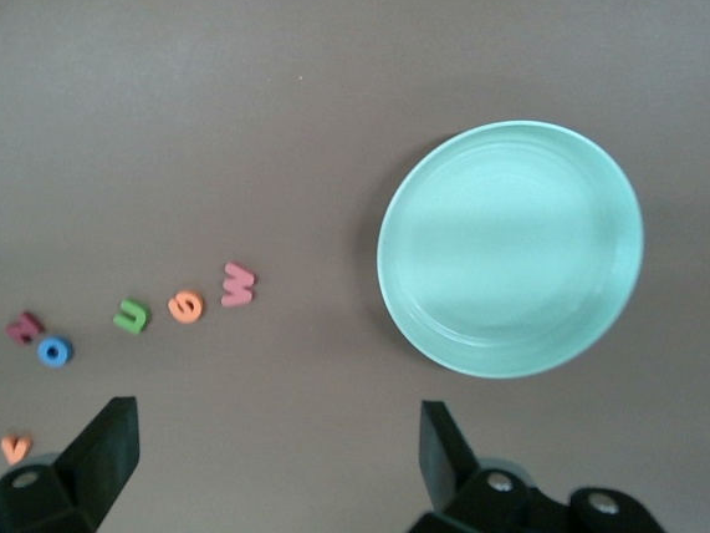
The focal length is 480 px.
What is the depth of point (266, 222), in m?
0.384
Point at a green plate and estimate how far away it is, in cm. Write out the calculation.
Location: (510, 248)
Edges: (377, 249), (643, 249)
Size in the image = 643 − 377 = 266 px
True size ≈ 20.0 cm
Distance from the camera = focal length × true size / size in the image = 480 × 20.0 / 266 = 36.1 cm
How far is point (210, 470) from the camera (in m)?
0.433
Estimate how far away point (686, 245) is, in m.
0.380
